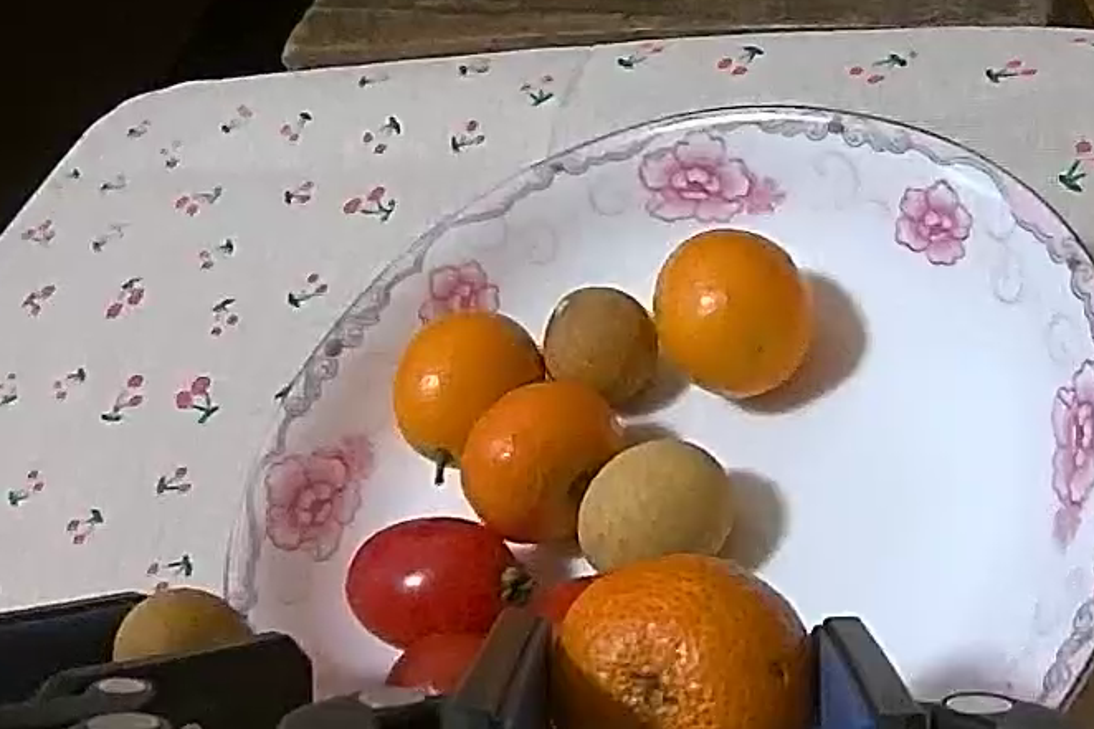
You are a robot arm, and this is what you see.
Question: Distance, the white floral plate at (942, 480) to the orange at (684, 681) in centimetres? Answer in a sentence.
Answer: From the white floral plate at (942, 480) to the orange at (684, 681) it is 12 cm.

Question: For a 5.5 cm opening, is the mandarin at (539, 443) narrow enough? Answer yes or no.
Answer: Yes

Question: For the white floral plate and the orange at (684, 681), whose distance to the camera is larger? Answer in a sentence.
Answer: When the white floral plate and the orange at (684, 681) are compared by camera distance, the farther is the white floral plate.

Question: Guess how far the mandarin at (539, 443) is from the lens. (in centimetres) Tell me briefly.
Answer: The mandarin at (539, 443) sits 24 cm from the camera.

